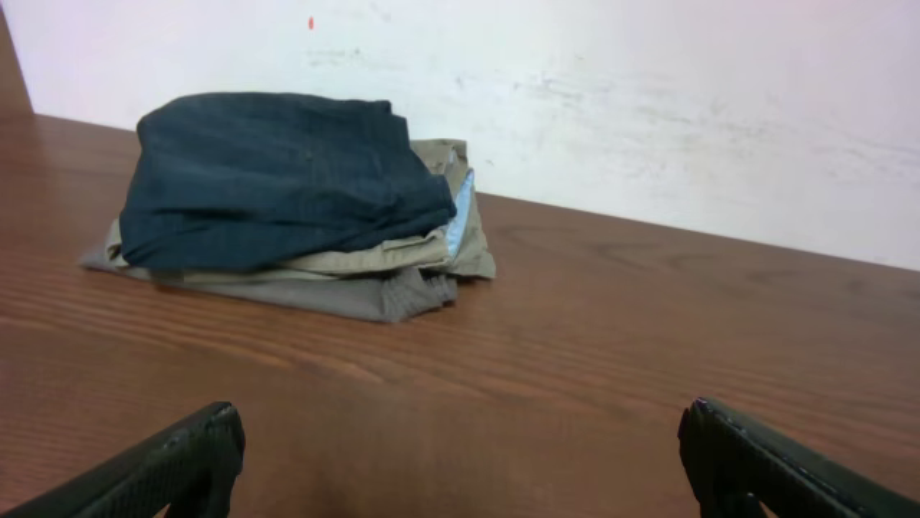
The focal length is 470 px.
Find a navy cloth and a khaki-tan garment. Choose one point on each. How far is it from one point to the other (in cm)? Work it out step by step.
Navy cloth: at (282, 177), depth ≈ 38.0 cm
Khaki-tan garment: at (420, 251), depth ≈ 37.0 cm
Offset in the image plane ≈ 12.9 cm
Depth offset = 38.0 - 37.0 = 1.0 cm
Distance = √(offset in the image plane² + depth offset²) = √(12.9² + 1.0²) = 12.9 cm
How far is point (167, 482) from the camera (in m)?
0.072
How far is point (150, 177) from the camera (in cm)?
34.3
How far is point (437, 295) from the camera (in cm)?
37.7
